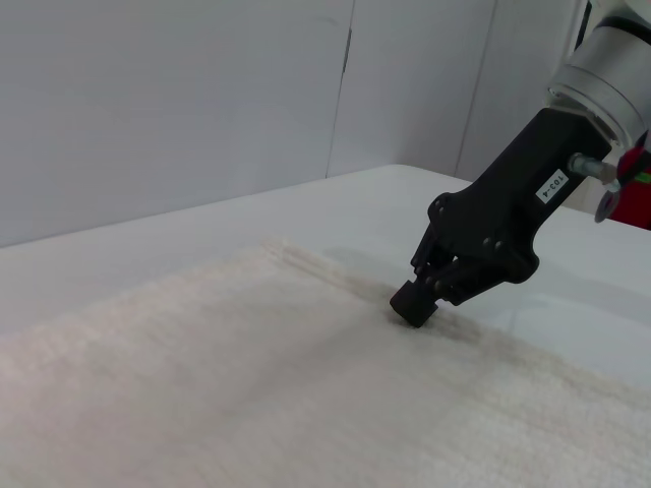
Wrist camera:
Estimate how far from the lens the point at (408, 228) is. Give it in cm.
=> 56.5 centimeters
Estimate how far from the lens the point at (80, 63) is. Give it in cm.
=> 39.7 centimeters
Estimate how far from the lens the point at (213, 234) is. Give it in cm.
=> 47.9 centimeters
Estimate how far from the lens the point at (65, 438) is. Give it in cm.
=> 24.1 centimeters
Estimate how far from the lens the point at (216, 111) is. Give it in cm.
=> 51.0 centimeters
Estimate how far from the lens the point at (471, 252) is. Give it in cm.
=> 32.3 centimeters
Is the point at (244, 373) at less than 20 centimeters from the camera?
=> no
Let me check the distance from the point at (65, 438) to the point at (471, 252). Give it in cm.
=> 20.8 centimeters
